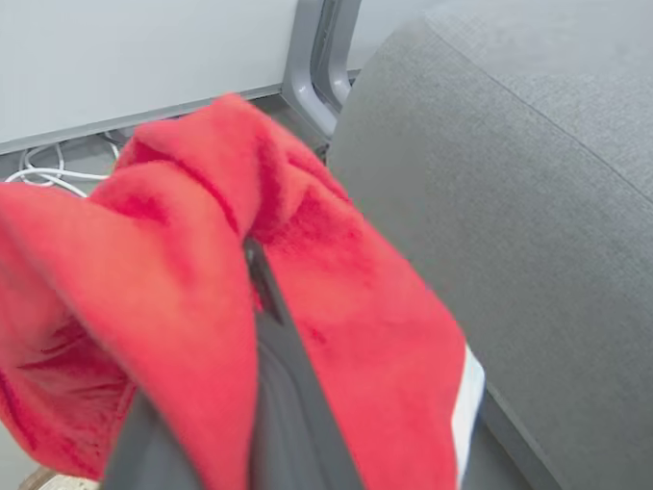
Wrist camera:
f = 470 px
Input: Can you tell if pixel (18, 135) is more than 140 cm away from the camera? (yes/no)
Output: no
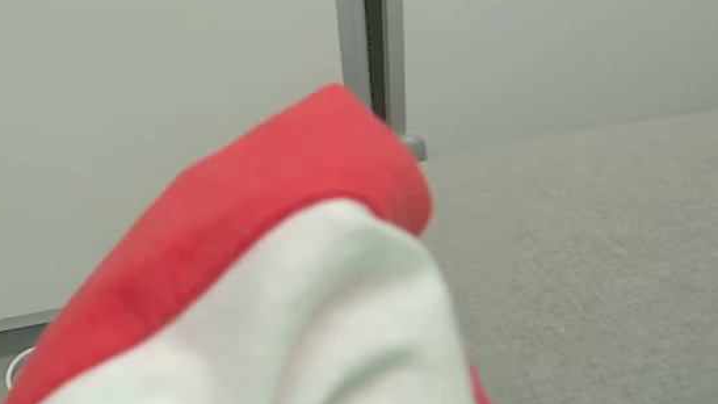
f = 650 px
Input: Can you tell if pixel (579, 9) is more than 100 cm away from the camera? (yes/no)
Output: no
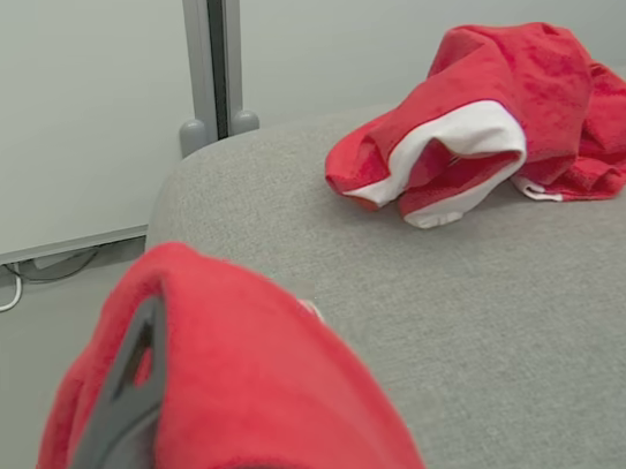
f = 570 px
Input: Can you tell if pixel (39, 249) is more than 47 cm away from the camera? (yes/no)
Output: yes
